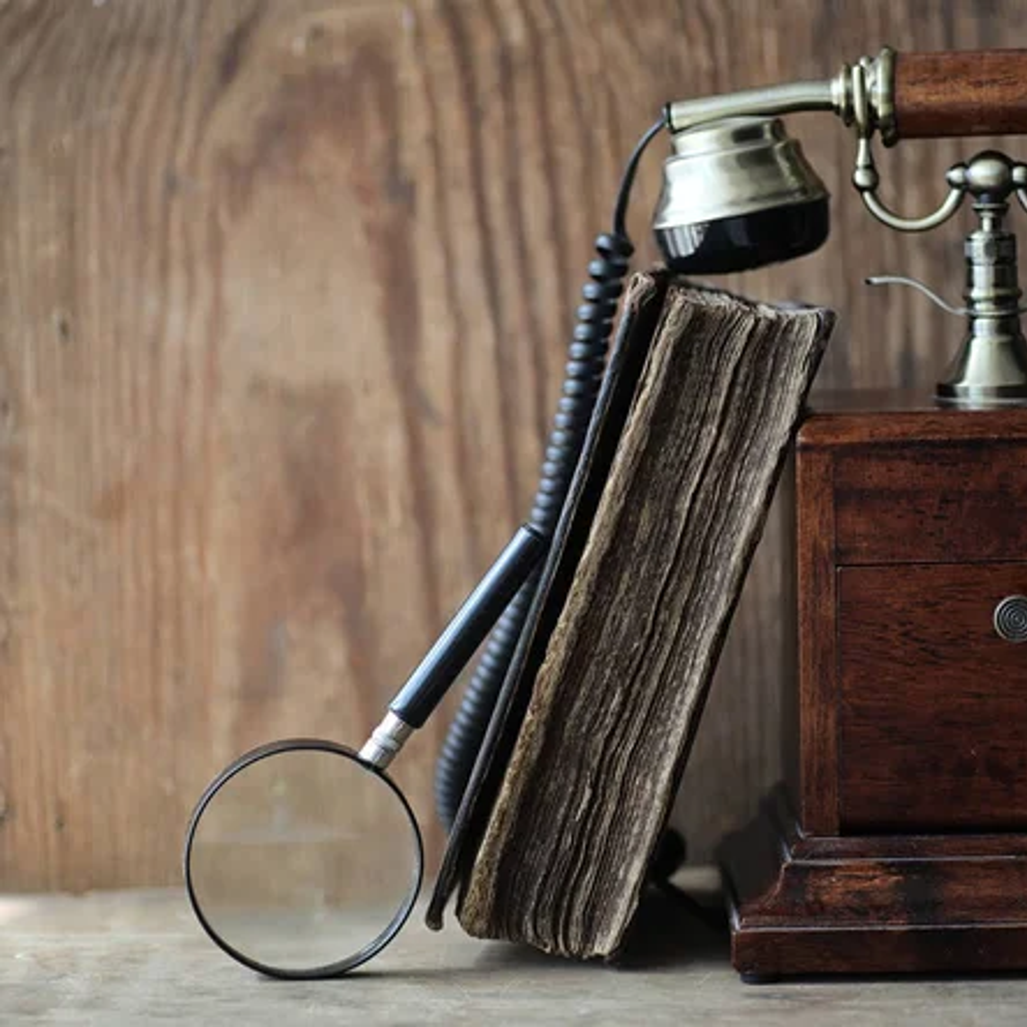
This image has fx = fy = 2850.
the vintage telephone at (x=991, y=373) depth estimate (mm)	998
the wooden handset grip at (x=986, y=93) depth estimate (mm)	981
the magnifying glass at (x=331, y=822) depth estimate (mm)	977
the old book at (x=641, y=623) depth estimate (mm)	965
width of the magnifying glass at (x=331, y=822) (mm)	75
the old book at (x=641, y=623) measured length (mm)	228
